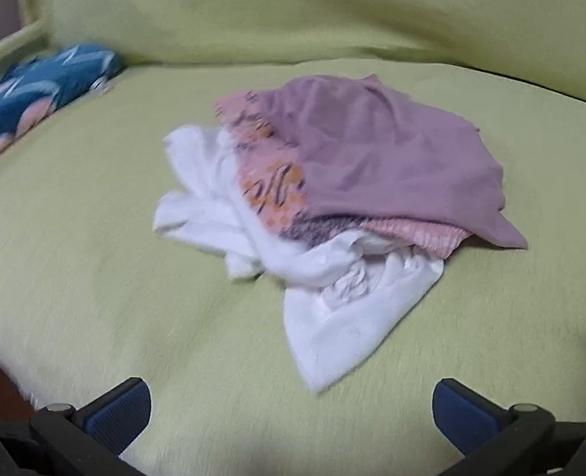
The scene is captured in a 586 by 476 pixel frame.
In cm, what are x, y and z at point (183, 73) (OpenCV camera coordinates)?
(-19.0, -29.1, 71.0)

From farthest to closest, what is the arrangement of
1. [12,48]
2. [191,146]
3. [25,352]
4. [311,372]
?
1. [12,48]
2. [191,146]
3. [25,352]
4. [311,372]

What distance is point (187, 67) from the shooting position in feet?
2.409

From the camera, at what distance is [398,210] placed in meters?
0.287

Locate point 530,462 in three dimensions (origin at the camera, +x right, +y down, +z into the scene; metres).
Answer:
(0.051, 0.046, 0.073)

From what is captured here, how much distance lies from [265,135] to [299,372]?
0.695 feet

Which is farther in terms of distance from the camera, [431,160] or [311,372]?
[431,160]

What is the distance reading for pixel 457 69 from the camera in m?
0.556

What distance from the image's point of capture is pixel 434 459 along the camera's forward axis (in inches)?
7.45

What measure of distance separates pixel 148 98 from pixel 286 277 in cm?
49.9

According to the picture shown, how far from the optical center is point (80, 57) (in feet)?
2.591

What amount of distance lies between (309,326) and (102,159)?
383 millimetres

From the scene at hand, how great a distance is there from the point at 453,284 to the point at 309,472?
0.494 ft

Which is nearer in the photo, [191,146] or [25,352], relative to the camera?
[25,352]

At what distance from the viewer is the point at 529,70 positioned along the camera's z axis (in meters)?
0.497

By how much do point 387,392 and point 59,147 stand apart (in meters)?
0.581

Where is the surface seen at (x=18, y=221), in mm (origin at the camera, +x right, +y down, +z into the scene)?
(-323, -28, 442)

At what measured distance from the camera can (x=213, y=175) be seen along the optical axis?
38.1 cm

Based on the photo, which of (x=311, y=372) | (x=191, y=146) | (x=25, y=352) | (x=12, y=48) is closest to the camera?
(x=311, y=372)

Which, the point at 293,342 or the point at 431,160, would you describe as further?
the point at 431,160

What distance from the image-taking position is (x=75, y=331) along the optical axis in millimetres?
300

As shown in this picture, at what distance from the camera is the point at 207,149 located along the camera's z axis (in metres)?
0.414

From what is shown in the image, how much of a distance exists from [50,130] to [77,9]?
379mm
